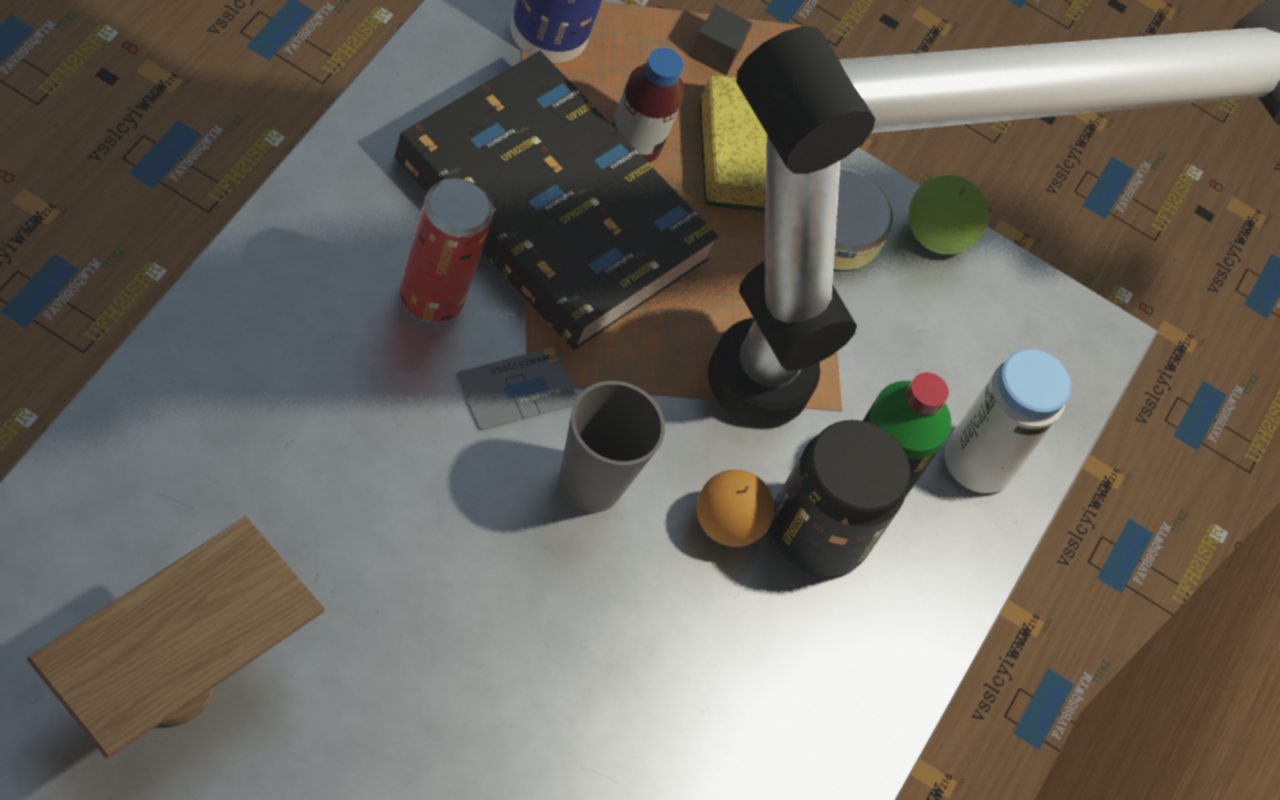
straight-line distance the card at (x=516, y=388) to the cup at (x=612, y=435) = 9 cm
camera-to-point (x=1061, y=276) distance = 222 cm
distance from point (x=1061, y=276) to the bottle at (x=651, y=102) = 40 cm
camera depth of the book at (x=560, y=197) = 210 cm
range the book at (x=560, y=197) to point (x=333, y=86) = 87 cm
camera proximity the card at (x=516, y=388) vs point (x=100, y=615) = point (x=100, y=615)
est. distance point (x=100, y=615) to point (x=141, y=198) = 108 cm
